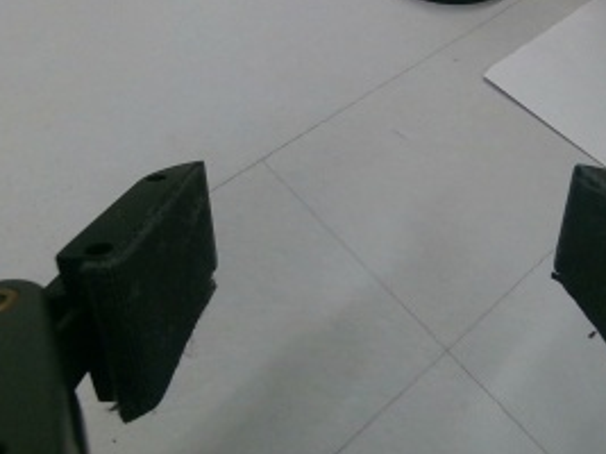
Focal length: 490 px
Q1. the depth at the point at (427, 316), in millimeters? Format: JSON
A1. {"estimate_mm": 146}

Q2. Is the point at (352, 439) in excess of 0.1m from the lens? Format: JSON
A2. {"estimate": true}

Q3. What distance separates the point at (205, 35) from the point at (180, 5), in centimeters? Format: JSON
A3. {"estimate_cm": 2.4}

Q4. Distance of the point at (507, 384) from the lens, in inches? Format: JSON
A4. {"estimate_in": 5.3}

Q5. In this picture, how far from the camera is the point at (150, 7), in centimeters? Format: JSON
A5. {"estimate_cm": 22.8}

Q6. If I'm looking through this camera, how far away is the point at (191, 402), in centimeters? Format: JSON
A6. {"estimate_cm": 13.7}

